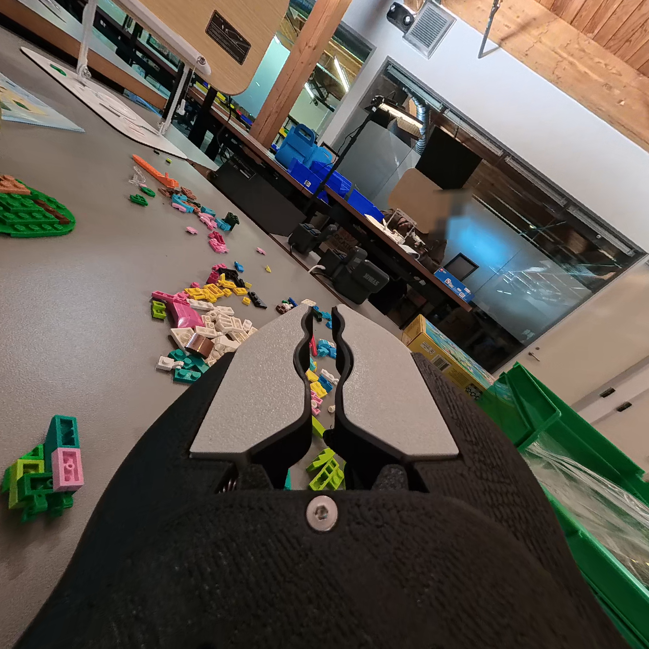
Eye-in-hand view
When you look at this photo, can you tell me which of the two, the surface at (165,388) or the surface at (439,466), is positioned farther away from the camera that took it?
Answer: surface at (165,388)
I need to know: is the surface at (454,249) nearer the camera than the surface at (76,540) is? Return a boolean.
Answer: False
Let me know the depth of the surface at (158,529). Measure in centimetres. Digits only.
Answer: 4.8
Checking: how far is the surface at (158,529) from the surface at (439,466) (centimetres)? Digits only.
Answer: 5.7
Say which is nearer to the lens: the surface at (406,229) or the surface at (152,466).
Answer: surface at (152,466)
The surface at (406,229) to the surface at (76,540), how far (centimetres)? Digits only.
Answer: 223.7
